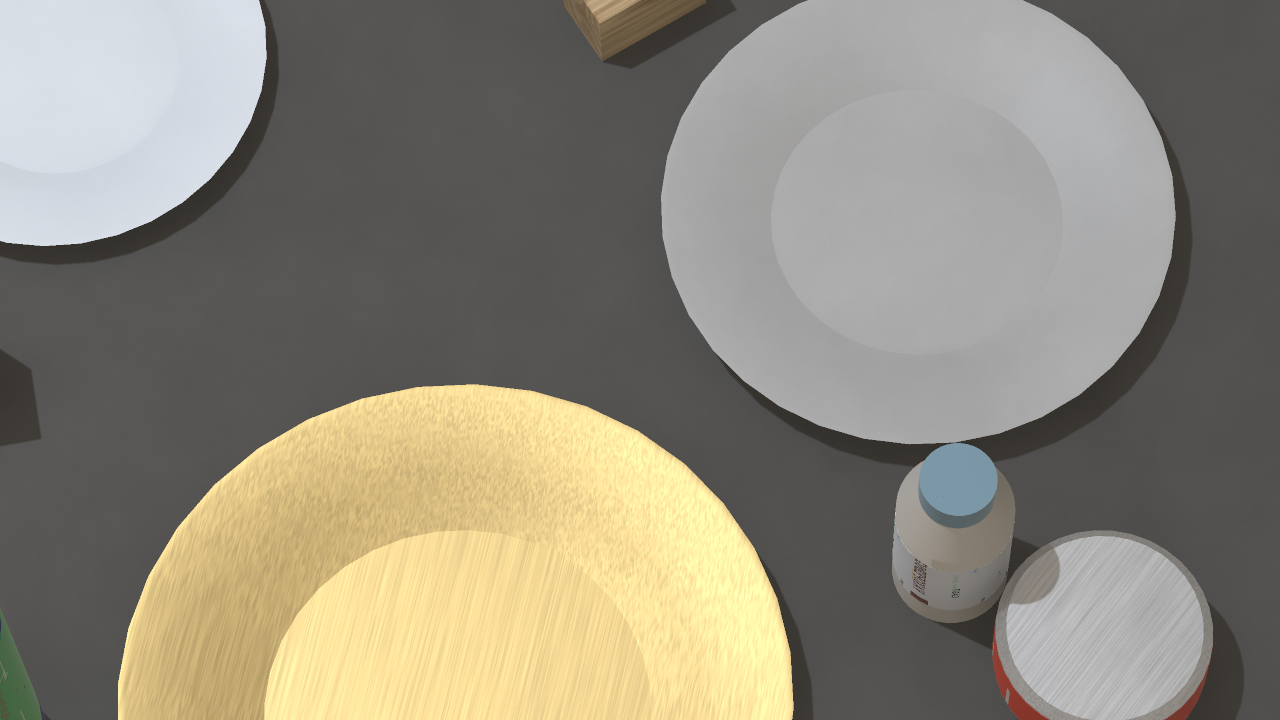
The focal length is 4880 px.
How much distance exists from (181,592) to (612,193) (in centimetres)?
24.9

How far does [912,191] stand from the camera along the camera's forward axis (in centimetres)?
201.4

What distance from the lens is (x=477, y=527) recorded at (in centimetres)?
195.9

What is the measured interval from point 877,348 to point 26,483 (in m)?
0.349

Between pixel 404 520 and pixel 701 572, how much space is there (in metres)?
0.122

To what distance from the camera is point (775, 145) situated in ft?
6.629

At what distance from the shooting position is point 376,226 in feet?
6.620

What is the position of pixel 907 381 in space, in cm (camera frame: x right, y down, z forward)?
(10.8, 0.9, 197.4)

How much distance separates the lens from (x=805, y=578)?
195.2cm

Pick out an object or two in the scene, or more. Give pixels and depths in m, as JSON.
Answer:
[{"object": "bottle", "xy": [953, 534], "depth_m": 1.873}]

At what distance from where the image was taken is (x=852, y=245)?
2.005m

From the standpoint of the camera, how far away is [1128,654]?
1.899 meters

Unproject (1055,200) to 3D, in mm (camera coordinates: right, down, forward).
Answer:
(171, -66, 2011)

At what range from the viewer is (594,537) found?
1952mm

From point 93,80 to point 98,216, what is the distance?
0.068 meters
